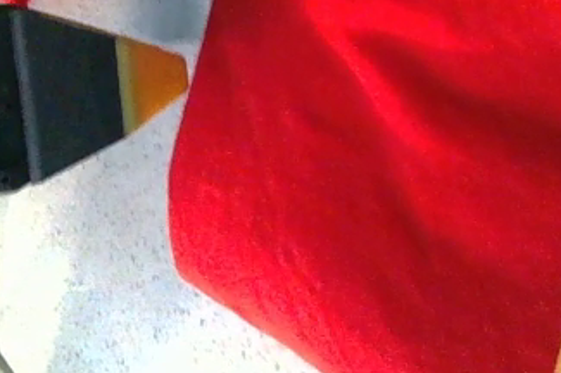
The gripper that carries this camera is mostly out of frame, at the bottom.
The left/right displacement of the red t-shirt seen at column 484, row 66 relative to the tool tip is 78 mm right.
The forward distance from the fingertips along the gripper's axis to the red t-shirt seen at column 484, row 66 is 114 mm.
